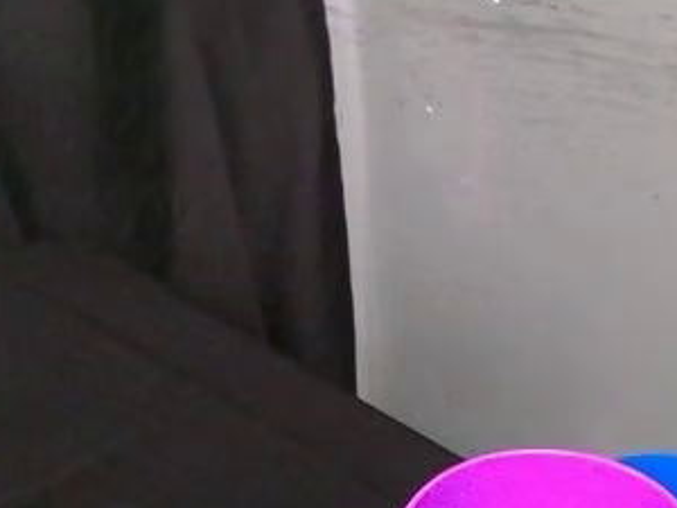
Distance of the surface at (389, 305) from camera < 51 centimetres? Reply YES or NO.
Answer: NO
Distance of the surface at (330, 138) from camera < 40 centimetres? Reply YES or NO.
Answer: NO
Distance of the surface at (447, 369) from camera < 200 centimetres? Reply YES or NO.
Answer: YES
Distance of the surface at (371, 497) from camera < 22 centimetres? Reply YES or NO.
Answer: NO
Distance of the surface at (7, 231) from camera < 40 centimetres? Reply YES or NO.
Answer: NO
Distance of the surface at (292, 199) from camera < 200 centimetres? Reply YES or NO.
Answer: YES
